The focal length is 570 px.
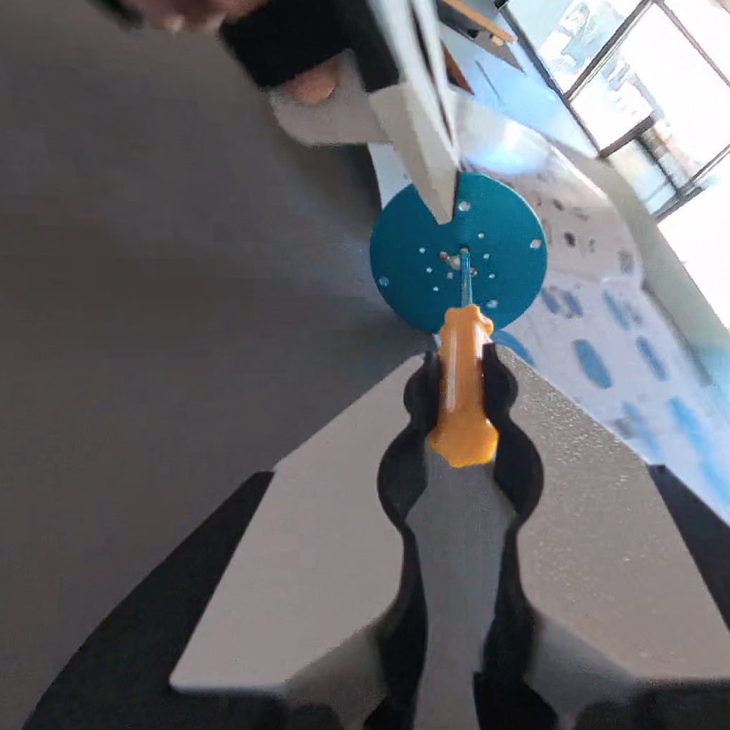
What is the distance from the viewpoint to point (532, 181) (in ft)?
1.445

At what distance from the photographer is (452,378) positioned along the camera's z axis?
13.6cm

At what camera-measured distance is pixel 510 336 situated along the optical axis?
32.4 centimetres

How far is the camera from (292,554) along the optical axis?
8.1 cm

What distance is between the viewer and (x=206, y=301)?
0.230 meters

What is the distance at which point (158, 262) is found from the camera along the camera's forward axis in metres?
0.230

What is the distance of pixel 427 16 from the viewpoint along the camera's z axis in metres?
0.227

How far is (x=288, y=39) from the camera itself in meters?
0.204

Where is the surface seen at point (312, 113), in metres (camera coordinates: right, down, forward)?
(-0.016, -0.092, 0.227)

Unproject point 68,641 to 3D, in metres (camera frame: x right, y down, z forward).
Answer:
(-0.068, 0.067, 0.147)

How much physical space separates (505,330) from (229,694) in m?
0.283

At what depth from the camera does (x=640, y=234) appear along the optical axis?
58.6 centimetres

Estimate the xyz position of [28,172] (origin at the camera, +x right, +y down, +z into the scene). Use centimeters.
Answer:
(-11.0, -6.4, 22.6)
